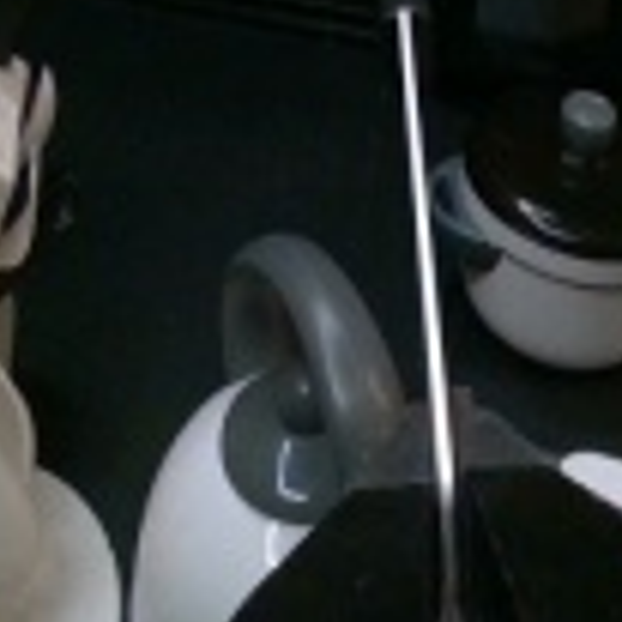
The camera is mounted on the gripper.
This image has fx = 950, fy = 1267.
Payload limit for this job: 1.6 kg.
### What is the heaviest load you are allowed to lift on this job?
The payload limit for this job is 1.6 kg.

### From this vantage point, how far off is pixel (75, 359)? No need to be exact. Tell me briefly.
43 cm from the camera.

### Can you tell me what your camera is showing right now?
I see a white kettle with a grey handle, a white pot with a dark lid, some pale objects on the left, and a thin metal rod and black part in front, all over a dark surface.

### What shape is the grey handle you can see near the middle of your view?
It is a curved arch.

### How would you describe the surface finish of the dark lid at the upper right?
Smooth and glossy

